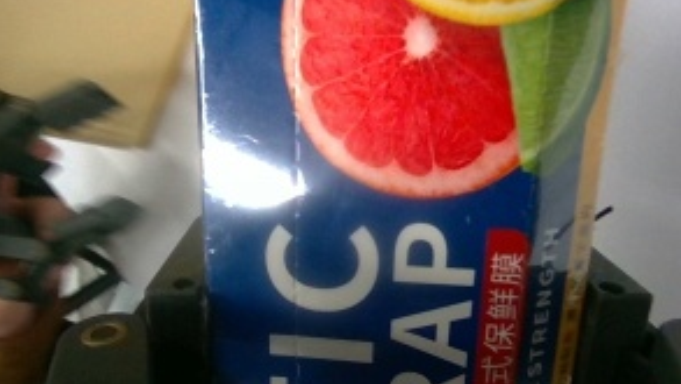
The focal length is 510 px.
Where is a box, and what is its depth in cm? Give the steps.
Location: (403, 101)
Edge pixels: (205, 219), (591, 219)
Size in pixels = 591 - 205 = 386 px
Actual size ~ 5.2 cm
Distance = focal length * actual size / size in pixels = 510 * 5.2 / 386 = 6.9 cm
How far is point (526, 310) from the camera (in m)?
0.068
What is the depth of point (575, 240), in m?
0.067
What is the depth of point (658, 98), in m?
0.178
